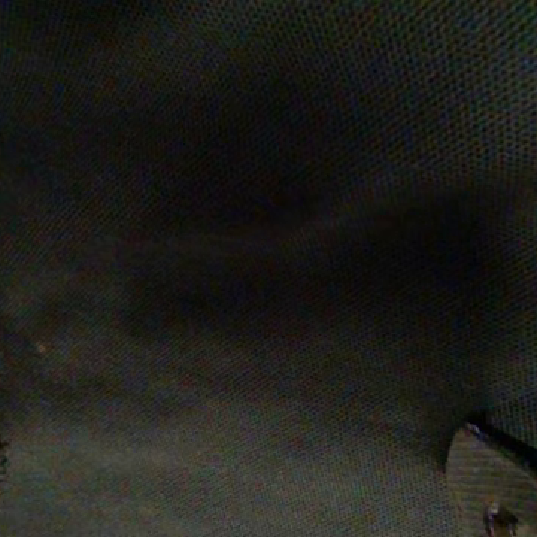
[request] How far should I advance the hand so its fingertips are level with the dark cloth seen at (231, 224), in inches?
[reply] 0.8 in
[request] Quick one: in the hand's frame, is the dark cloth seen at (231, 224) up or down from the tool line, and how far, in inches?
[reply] 1.5 in up
